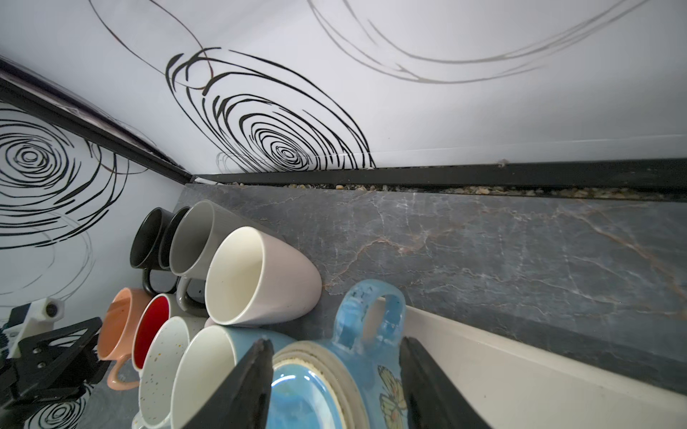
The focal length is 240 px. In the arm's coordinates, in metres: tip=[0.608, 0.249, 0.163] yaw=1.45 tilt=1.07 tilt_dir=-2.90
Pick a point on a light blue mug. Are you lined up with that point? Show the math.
Light blue mug: at (337, 388)
Where the gripper would land if lowered vertically: (394, 350)
Gap right in the picture ≈ -0.016 m
Gap up in the picture ≈ -0.015 m
Picture right, in the arm's axes = (cos(yaw), sin(yaw)) = (cos(1.45), sin(1.45)) = (0.121, 0.993)
Picture up, in the arm's axes = (-sin(yaw), cos(yaw)) = (-0.993, 0.121)
Move = gap right * picture right + gap up * picture up = -0.016 * (0.121, 0.993) + (-0.015) * (-0.993, 0.121) = (0.013, -0.018) m
Target = tip + move = (0.608, 0.249) + (0.013, -0.018) = (0.621, 0.231) m
Distance to move = sqrt(0.013^2 + (-0.018)^2) = 0.022 m
Lined up (within 0.02 m)? 0.022 >= 0.02, so no
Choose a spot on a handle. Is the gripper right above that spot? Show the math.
Handle: at (351, 315)
Where the gripper would land if lowered vertically: (394, 350)
Gap right in the picture ≈ -0.016 m
Gap up in the picture ≈ 0.017 m
Picture right, in the arm's axes = (cos(yaw), sin(yaw)) = (cos(1.45), sin(1.45)) = (0.121, 0.993)
Picture up, in the arm's axes = (-sin(yaw), cos(yaw)) = (-0.993, 0.121)
Move = gap right * picture right + gap up * picture up = -0.016 * (0.121, 0.993) + 0.017 * (-0.993, 0.121) = (-0.019, -0.014) m
Target = tip + move = (0.608, 0.249) + (-0.019, -0.014) = (0.589, 0.235) m
Distance to move = sqrt((-0.019)^2 + (-0.014)^2) = 0.024 m
Lined up (within 0.02 m)? 0.024 >= 0.02, so no
